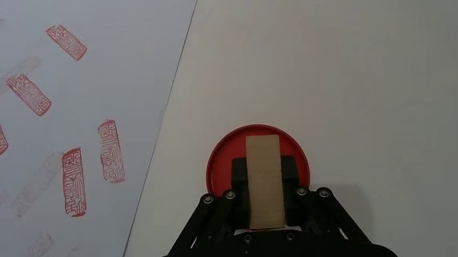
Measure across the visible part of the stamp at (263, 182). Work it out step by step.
Physical size ≈ 1.7 cm
Edges: (247, 183), (281, 181)
Size in pixels = √((281 − 247)² + (183 − 181)²) = 34 px
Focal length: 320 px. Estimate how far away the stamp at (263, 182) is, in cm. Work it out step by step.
Depth = focal length × physical size / size in pixels = 320 × 1.7 / 34 = 16.0 cm
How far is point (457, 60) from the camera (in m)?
0.243
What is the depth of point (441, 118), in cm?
22.3
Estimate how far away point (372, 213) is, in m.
0.195
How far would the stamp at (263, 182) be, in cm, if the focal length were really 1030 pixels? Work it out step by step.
Depth = focal length × physical size / size in pixels = 1030 × 1.7 / 34 = 51.5 cm
